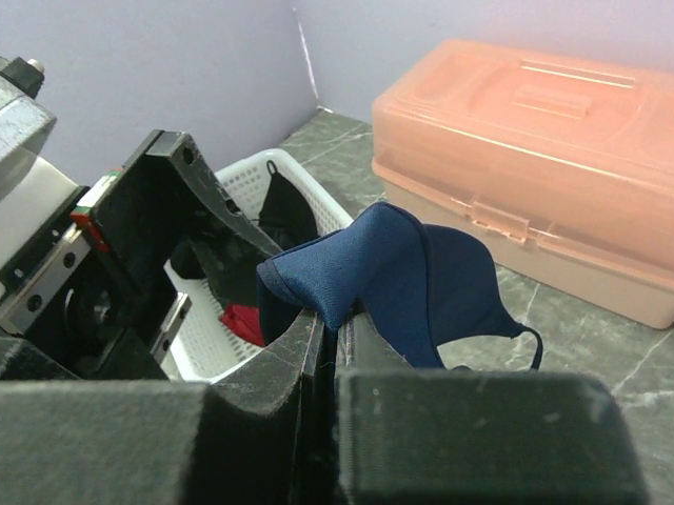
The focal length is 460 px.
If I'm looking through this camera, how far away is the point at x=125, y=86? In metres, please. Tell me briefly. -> The z-distance from the camera to the point at x=125, y=86 is 0.696 m.
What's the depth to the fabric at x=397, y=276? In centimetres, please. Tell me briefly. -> Looking through the camera, the fabric at x=397, y=276 is about 14.8 cm away.
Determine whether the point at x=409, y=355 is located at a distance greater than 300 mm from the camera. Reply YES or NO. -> NO
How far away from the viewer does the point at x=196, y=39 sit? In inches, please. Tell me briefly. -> The point at x=196, y=39 has a depth from the camera of 29.5 in.
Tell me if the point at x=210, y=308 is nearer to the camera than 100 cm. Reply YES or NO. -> YES
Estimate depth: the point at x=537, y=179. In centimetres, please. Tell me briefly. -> The point at x=537, y=179 sits 46.9 cm from the camera.
